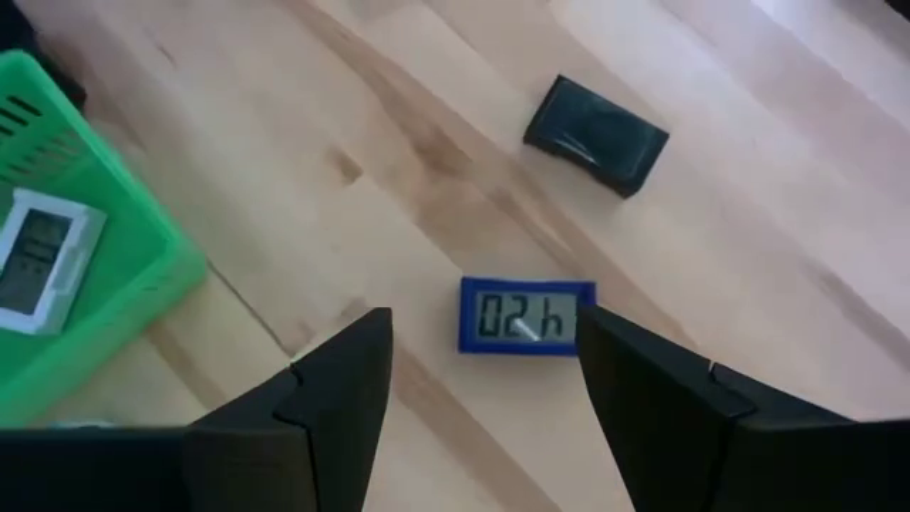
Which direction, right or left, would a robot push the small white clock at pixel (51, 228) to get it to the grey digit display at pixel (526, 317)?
Right

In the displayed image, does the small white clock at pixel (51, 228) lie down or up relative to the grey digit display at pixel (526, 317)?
Up

